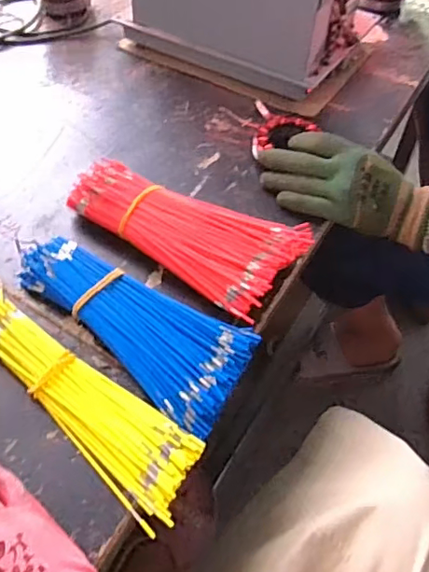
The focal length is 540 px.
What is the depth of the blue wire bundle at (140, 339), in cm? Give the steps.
Edge pixels: (19, 277), (237, 386)
Real size ≈ 22.6 cm
Size in the image = √((237 - 19)² + (386 - 277)²) = 244 px
Depth = focal length × real size / size in the image = 540 × 22.6 / 244 = 50.0 cm
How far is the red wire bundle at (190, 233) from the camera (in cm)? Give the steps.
Edge pixels: (91, 166), (274, 286)
Real size ≈ 23.4 cm
Size in the image = √((274 - 91)² + (286 - 166)²) = 219 px
Depth = focal length × real size / size in the image = 540 × 23.4 / 219 = 57.7 cm
